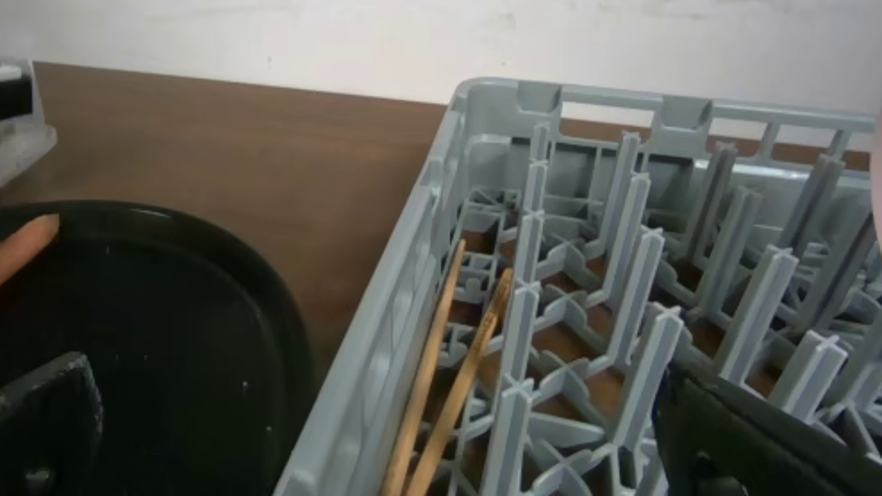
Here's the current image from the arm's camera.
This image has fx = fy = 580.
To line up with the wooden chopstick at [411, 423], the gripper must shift right.
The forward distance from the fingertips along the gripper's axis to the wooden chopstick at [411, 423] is 5 inches.
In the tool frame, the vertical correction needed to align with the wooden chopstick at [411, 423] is 5 inches down.
